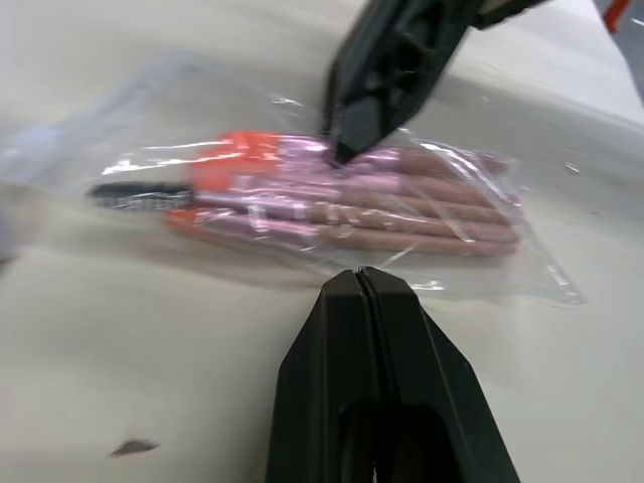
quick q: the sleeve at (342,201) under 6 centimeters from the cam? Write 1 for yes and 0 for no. 0
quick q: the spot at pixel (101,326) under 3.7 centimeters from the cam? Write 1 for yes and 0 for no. 0
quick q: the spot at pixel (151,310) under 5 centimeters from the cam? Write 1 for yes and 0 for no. 0
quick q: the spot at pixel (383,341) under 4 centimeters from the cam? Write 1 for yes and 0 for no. 0
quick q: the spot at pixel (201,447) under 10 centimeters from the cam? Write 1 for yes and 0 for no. 1
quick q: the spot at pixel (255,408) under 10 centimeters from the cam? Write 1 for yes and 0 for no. 1
